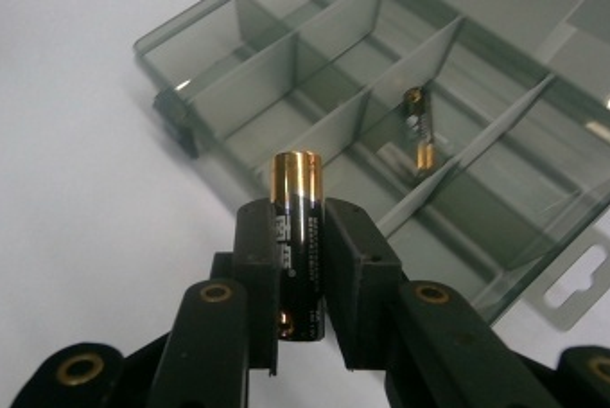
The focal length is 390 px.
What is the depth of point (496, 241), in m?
0.17
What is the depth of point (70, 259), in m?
0.20
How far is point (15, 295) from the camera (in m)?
0.19
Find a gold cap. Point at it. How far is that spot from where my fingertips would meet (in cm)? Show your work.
Where the fingertips would meet: at (292, 238), depth ≈ 11.2 cm
Gold cap: at (296, 166), depth ≈ 9.6 cm
Ahead = object depth - fingertip depth = 9.6 - 11.2 = -1.6 cm
Right of the fingertips ≈ 0.0 cm
Down from the fingertips ≈ -1.9 cm
Straight-line distance = √(ahead² + right² + down²) = √((-1.6)² + 0.0² + (-1.9)²) = 2.5 cm
